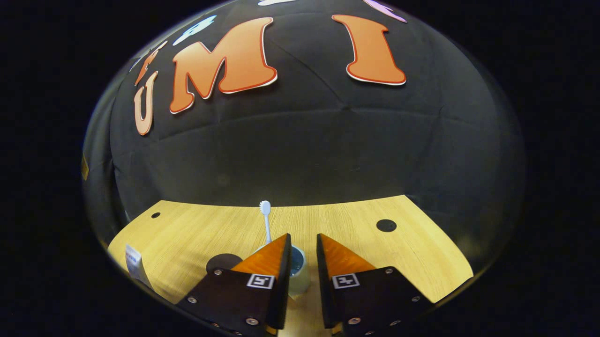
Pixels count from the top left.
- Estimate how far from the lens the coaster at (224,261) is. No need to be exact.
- 9 inches
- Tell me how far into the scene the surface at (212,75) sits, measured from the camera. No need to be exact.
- 9 inches
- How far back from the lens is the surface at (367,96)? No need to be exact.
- 10 inches
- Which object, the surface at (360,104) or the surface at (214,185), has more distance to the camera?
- the surface at (214,185)
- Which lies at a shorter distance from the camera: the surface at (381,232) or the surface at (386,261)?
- the surface at (386,261)
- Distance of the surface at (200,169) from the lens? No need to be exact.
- 15 inches
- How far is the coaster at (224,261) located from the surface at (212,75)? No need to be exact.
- 19 inches
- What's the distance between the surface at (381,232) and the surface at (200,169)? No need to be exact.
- 20 inches
